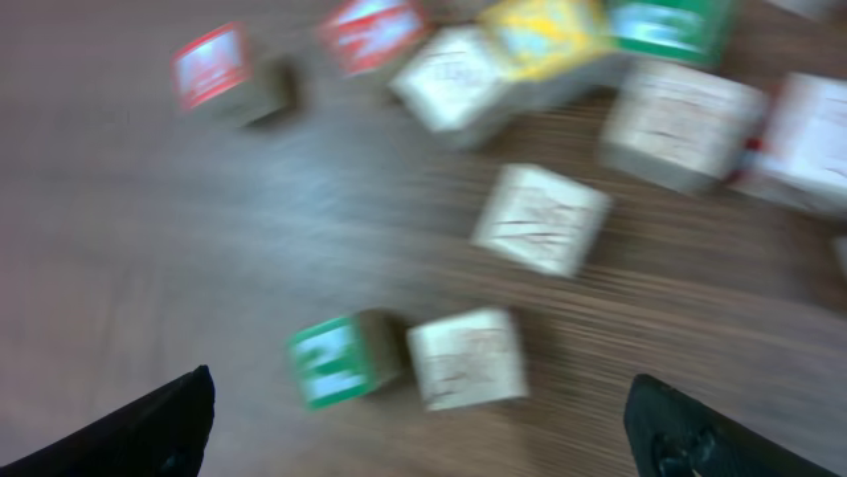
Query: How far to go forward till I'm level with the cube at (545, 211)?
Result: About 6.3 centimetres.
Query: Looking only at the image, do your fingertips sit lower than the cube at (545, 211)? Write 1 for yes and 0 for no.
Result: 1.
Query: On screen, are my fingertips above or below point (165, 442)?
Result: Above.
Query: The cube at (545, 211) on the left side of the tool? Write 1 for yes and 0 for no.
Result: 0
